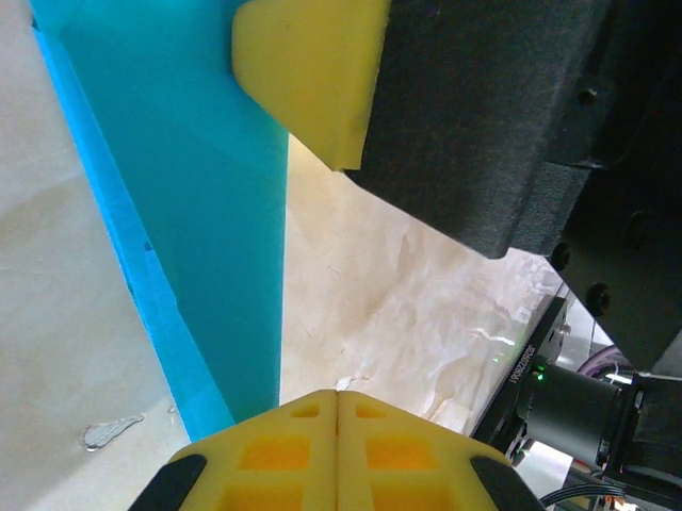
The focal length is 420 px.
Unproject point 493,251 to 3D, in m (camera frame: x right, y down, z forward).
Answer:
(0.031, -0.001, 0.081)

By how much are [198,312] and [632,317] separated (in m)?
0.085

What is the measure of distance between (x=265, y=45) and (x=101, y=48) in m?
0.028

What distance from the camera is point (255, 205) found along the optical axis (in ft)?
0.335

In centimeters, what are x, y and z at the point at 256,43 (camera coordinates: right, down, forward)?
(-1.5, -4.2, 8.0)

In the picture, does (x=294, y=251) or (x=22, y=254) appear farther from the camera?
(x=294, y=251)

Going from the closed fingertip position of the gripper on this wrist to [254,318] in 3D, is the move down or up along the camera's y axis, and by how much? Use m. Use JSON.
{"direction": "up", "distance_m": 0.019}

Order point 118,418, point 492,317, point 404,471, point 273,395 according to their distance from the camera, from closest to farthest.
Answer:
point 404,471
point 118,418
point 273,395
point 492,317

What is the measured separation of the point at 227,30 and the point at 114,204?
0.043 m

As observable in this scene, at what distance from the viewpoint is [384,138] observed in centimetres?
7.2

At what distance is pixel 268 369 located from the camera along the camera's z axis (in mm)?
112

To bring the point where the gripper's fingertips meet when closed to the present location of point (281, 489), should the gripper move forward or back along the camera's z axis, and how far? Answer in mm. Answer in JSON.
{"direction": "back", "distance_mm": 35}

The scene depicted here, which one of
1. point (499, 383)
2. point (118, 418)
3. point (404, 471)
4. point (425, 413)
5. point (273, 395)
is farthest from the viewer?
point (499, 383)

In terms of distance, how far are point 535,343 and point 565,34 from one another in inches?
13.25

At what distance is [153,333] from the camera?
9.1 centimetres

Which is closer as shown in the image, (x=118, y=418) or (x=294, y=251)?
(x=118, y=418)

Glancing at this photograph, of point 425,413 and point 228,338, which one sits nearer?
point 228,338

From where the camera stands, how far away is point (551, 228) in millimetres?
85

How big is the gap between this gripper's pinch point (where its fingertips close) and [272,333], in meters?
0.029

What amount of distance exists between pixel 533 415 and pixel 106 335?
32.2 centimetres

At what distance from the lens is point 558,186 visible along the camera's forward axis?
80 mm

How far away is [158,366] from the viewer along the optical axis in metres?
0.094

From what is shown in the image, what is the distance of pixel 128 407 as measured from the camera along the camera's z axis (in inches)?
3.57

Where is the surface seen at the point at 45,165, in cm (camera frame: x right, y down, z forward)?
(-4.9, -1.6, 7.0)

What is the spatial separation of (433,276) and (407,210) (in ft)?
0.376

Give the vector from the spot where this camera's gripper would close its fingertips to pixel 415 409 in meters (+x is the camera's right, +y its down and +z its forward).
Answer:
(0.039, 0.039, 0.111)

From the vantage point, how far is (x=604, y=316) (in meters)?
0.076
